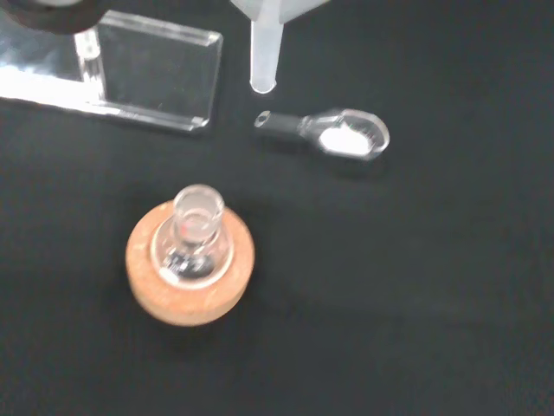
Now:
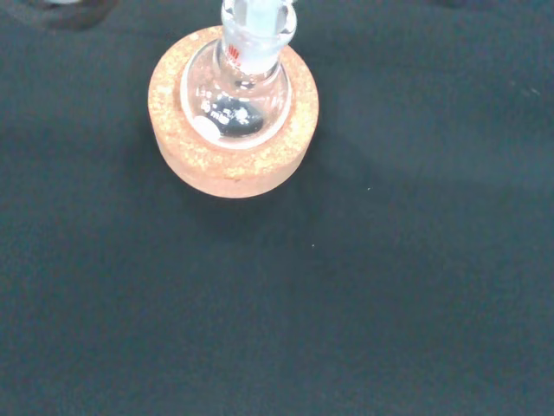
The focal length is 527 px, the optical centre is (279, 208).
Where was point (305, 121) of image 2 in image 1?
[243, 268]
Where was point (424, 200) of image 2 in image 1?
[336, 324]
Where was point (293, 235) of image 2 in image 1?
[235, 354]
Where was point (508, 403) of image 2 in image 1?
out of view
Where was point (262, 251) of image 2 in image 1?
[210, 369]
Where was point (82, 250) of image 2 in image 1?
[67, 371]
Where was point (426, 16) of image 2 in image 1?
[336, 183]
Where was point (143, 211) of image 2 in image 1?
[116, 338]
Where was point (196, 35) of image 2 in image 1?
[165, 206]
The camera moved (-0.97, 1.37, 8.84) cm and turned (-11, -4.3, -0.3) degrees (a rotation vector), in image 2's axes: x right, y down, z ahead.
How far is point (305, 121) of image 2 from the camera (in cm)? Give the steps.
In image 1: (243, 268)
Lens distortion: small
With the camera's turn undone = (243, 268) rotated by (11, 4.3, 0.3) degrees = (283, 166)
Parallax in y = 166 - 121 = 45 px
Pixels from centre = 166 - 208 = -42 px
Depth = (focal length * move down - pixels from centre * move ahead) / parallax = (527 * 1.37 - (-42) * 8.84) / 45 = (721.99 - (-371.28)) / 45 = 1093.27 / 45 = 24.3 cm
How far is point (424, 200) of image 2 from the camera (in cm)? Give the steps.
In image 1: (336, 324)
Lens distortion: small
With the camera's turn undone = (336, 324) rotated by (11, 4.3, 0.3) degrees = (374, 222)
Parallax in x = 374 - 424 = -50 px
Pixels from centre = 374 - 279 = 95 px
Depth = (focal length * move right - pixels from centre * move ahead) / parallax = (527 * (-0.97) - 95 * 8.84) / (-50) = (-511.19 - 839.8) / (-50) = -1350.99 / (-50) = 27.0 cm
